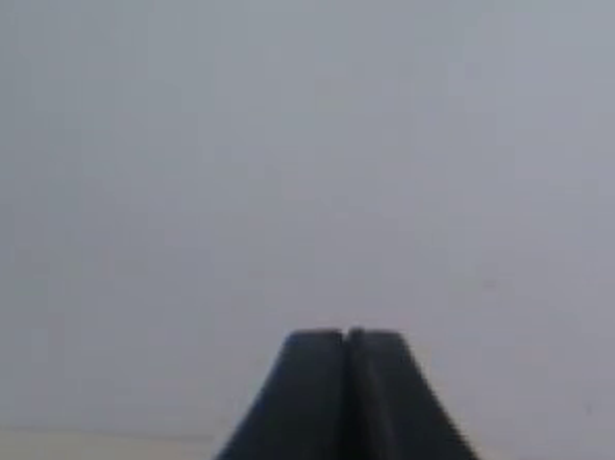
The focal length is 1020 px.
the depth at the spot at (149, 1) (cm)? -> 63.3 cm
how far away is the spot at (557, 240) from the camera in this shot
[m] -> 0.681 m
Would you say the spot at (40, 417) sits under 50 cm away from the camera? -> No
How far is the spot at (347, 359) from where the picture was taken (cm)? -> 10.8 cm
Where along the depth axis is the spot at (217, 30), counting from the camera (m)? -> 0.638 m
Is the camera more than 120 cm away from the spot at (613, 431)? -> No
